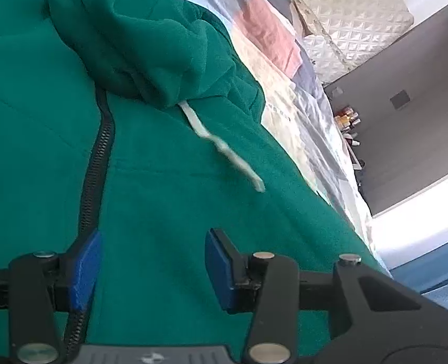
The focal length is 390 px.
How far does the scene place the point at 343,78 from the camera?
60.75 inches

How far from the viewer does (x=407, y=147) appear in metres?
1.63

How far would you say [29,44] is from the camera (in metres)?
0.26

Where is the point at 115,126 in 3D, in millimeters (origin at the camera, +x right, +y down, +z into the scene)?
(-88, -45, 309)

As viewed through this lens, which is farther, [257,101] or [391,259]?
[391,259]

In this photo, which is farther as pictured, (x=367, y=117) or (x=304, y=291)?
(x=367, y=117)

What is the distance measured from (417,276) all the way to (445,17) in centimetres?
127.3

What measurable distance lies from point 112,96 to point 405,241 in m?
1.85

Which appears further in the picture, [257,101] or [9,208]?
[257,101]

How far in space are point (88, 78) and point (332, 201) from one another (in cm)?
68.5

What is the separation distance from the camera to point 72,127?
265 mm

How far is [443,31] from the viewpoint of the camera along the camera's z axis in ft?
4.63

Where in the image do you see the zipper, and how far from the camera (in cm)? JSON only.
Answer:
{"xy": [97, 173], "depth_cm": 26.8}

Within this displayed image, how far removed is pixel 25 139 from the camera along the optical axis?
222 millimetres

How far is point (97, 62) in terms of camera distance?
1.054 ft

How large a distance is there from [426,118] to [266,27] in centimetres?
108.0

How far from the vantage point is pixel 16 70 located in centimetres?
23.3

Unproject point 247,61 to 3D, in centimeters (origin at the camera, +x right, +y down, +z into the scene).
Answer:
(6.0, -28.0, 88.8)
